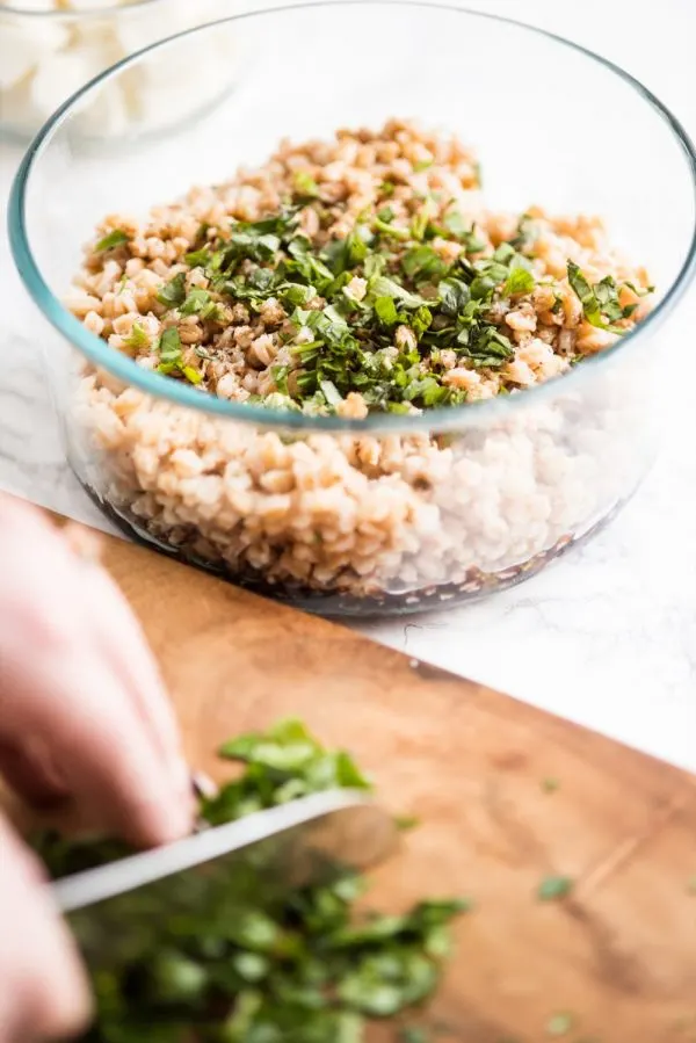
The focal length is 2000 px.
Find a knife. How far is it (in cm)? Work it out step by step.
Location: (220, 874)
Endpoints: (71, 926), (388, 815)
Size in the image = sqrt((388 - 71)^2 + (926 - 815)^2) = 336 px
Actual size: about 8.2 cm
Depth = focal length * actual size / size in the image = 2000 * 8.2 / 336 = 48.8 cm
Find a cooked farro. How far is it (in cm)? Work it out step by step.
Location: (353, 342)
Endpoints: (84, 375), (626, 407)
Size in the image = sqrt((626 - 84)^2 + (407 - 375)^2) = 543 px
Actual size: about 16.5 cm
Depth = focal length * actual size / size in the image = 2000 * 16.5 / 543 = 60.8 cm
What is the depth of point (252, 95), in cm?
76.0
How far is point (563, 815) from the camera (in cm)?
52.1
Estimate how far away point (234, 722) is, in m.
0.539
